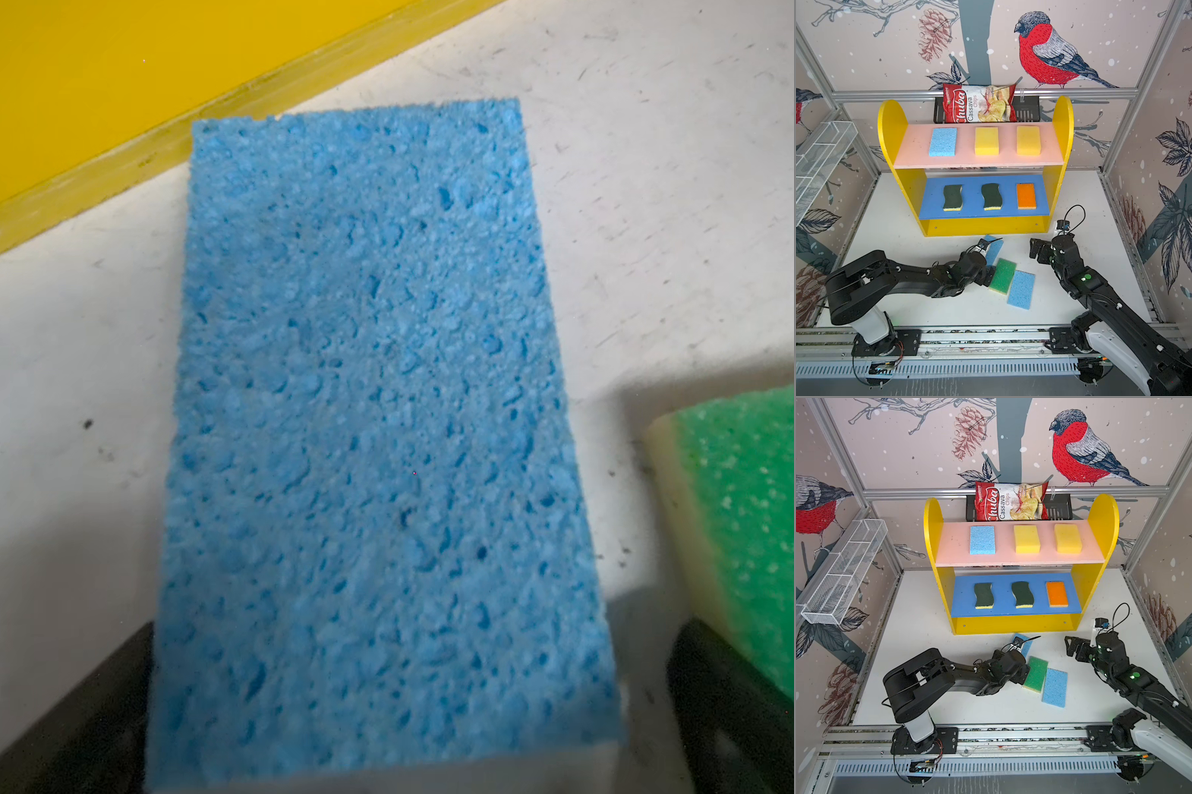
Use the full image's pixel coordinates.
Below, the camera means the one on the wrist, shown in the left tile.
**Question:** Would the tool's pointing direction hit within 0.6 in of the light-blue sponge @ 372,421? True or false?
**Answer:** false

**Question:** How much more forward travel do the fingers need to be level with the light-blue sponge @ 372,421?
**Answer:** roughly 0.8 in

